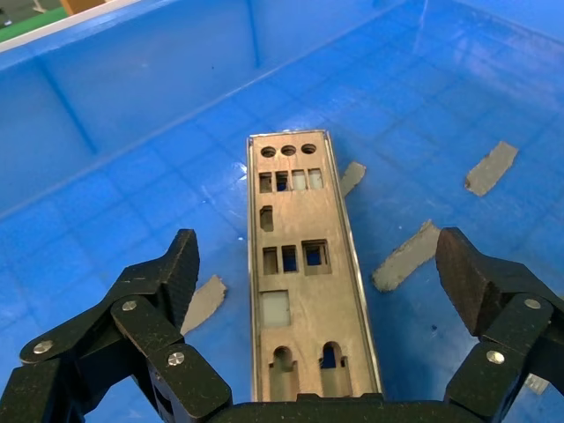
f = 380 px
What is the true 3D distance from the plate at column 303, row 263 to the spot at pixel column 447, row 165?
11.0 centimetres

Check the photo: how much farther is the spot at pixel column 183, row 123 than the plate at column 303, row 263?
8.7 centimetres

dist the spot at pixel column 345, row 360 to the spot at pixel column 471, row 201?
11.4 centimetres

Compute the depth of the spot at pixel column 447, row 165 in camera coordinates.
21.8 centimetres

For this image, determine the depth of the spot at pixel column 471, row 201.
20.2 centimetres

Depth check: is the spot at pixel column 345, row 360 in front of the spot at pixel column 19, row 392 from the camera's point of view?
no

